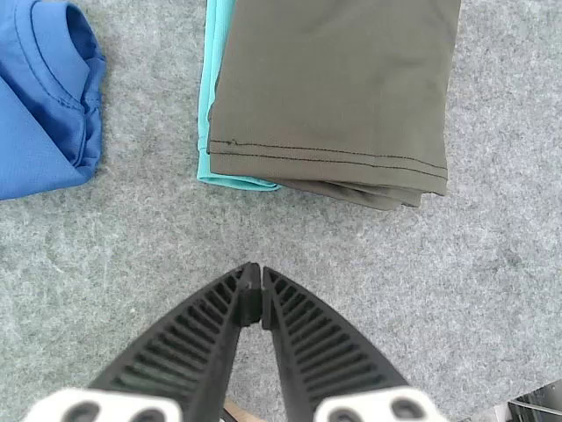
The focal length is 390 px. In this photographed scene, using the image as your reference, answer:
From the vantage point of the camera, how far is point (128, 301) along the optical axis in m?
0.242

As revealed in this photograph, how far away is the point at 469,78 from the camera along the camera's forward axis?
1.041 feet

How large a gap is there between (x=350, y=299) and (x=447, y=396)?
0.104 metres

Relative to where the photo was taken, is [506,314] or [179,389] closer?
[179,389]

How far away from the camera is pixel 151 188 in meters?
0.250

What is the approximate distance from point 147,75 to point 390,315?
23.2 cm

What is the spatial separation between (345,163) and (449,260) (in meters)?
0.129

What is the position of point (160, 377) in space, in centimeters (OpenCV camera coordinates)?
(-2.6, 3.4, 8.1)

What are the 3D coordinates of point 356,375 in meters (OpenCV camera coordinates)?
(0.014, 0.035, 0.085)

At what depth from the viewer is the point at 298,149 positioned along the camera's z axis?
0.740 ft

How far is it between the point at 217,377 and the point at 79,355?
186mm

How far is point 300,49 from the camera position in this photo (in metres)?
0.239

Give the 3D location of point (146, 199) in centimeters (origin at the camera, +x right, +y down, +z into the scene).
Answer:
(-9.0, -0.8, 24.9)

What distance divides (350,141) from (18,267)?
0.207 m

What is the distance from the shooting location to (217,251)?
0.257 metres

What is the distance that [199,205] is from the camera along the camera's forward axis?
0.257 m

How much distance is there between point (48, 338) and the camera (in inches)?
9.06

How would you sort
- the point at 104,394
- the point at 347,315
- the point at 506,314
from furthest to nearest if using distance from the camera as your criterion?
the point at 506,314, the point at 347,315, the point at 104,394

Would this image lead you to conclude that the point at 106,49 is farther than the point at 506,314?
No

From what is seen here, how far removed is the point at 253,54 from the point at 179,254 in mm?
130

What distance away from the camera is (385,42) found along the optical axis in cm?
25.1

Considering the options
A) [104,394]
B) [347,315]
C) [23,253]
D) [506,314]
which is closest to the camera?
[104,394]

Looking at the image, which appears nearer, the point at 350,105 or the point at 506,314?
the point at 350,105
